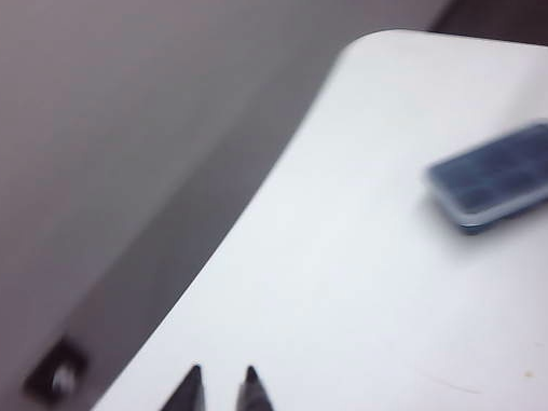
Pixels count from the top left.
How far away from the viewer does the small dark fitting sit in centimeters? Round it. 76
Compute the depth of the tray in camera coordinates. Measure in centimeters. Round it. 38
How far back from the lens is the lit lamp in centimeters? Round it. not in frame
